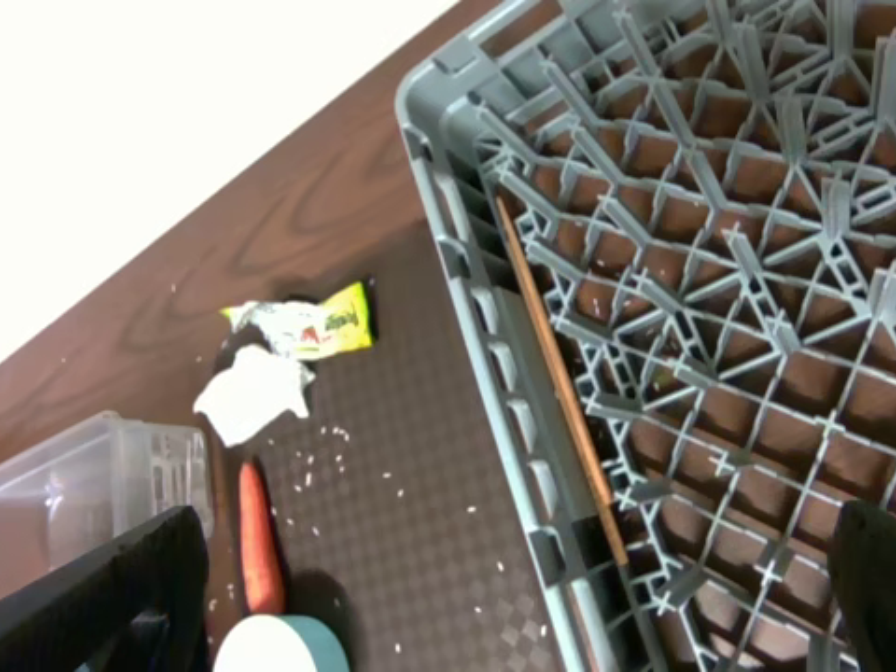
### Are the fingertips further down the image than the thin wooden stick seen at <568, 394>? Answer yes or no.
yes

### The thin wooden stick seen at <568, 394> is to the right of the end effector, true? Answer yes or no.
yes

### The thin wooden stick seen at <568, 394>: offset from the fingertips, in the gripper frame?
2.9 cm right, 13.7 cm down, 28.4 cm forward

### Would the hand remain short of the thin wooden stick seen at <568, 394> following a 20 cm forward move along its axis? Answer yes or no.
yes

